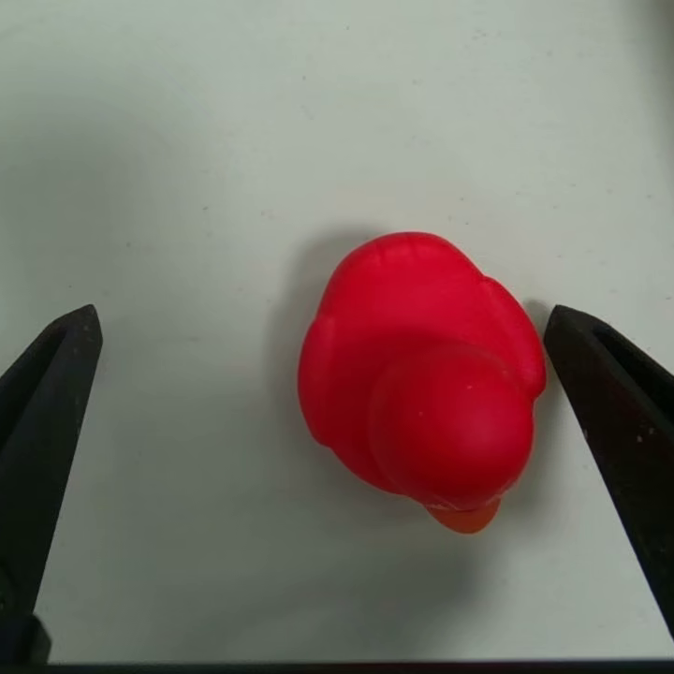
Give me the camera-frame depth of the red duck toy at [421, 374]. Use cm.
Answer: about 9.6 cm
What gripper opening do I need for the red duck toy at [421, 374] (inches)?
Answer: about 1.7 in
